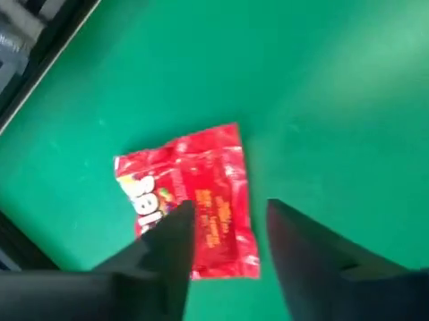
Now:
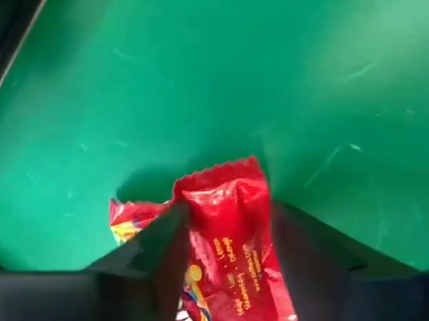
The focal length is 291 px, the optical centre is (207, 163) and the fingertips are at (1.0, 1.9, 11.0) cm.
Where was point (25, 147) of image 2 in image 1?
[54, 122]
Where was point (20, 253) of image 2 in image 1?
[37, 211]
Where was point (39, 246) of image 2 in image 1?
[55, 205]
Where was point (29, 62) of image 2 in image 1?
[69, 59]
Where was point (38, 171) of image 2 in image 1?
[62, 141]
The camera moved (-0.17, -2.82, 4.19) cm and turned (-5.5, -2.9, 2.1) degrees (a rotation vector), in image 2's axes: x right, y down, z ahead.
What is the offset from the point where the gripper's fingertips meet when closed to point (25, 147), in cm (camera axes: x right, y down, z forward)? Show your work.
In image 1: (54, 122)
Lens distortion: small
Corrected for the turn = (54, 122) rotated by (5.5, 2.9, -2.1) degrees = (68, 100)
Shift in y = 100 - 147 = -47 px
Pixels from centre = 100 - 163 = -63 px
Depth = (focal length × move down - pixels from centre × move ahead) / shift = (291 × (-2.82) - (-63) × 4.19) / (-47) = (-820.62 - (-263.97)) / (-47) = -556.65 / (-47) = 11.8 cm
Right of the camera = (x - centre x) × depth / focal length = (25 - 207) × 11.8 / 291 = -7.4 cm
Down from the camera = (y - centre y) × depth / focal length = (147 - 163) × 11.8 / 291 = -0.6 cm
Offset = (right, down, depth) - fingertips = (-7.4, -0.6, 11.8) - (1.0, 1.9, 11.0) = (-8.4, -2.5, 0.8) cm
Between the fingers? no
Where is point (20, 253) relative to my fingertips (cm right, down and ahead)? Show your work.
In image 1: (37, 211)
Lens distortion: small
Corrected for the turn = (37, 211) rotated by (5.5, 2.9, -2.1) degrees = (59, 187)
Shift in y = 187 - 253 = -66 px
Pixels from centre = 187 - 163 = 24 px
Depth = (focal length × move down - pixels from centre × move ahead) / shift = (291 × (-2.82) - 24 × 4.19) / (-66) = (-820.62 - 100.56) / (-66) = -921.18 / (-66) = 14.0 cm
Right of the camera = (x - centre x) × depth / focal length = (20 - 207) × 14.0 / 291 = -9.0 cm
Down from the camera = (y - centre y) × depth / focal length = (253 - 163) × 14.0 / 291 = 4.3 cm
Offset = (right, down, depth) - fingertips = (-9.0, 4.3, 14.0) - (1.0, 1.9, 11.0) = (-10.0, 2.4, 3.0) cm
Between the fingers? no
